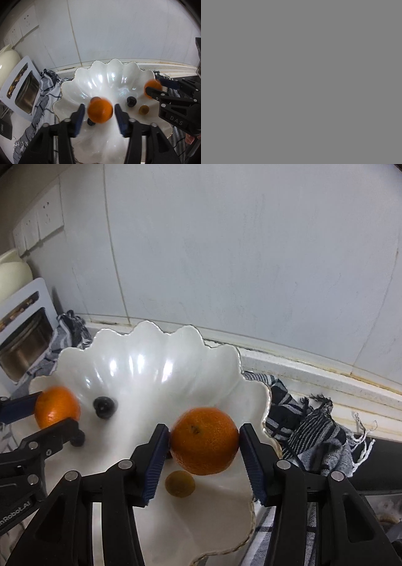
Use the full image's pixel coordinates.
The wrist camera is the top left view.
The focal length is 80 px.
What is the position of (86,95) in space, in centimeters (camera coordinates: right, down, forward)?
(-3.8, 2.9, 21.7)

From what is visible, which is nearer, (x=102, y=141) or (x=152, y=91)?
(x=152, y=91)

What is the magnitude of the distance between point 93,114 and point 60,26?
242 mm

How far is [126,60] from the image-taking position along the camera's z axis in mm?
267

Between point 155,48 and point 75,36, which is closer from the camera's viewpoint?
point 75,36

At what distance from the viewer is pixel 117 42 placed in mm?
212

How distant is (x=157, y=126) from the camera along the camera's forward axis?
0.177ft

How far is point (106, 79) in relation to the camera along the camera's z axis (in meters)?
0.246

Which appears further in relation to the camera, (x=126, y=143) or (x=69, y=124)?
(x=126, y=143)

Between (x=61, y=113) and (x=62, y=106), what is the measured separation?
1.6cm

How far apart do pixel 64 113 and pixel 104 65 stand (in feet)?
0.598

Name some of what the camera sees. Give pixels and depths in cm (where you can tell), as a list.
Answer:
- blurred orange [100, 111]: 9.5 cm
- metal pot [24, 88]
- small yellowish fruit [143, 109]: 16.6 cm
- white scalloped bowl [112, 75]: 24.8 cm

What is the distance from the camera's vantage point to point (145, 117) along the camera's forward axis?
0.167 metres

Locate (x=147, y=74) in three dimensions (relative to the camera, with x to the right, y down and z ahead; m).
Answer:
(0.147, -0.034, 0.203)

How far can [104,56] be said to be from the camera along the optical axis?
25.1 cm

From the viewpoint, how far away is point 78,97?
20.2 cm

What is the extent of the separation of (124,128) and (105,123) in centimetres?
12.5

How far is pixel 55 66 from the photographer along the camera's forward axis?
26.2cm
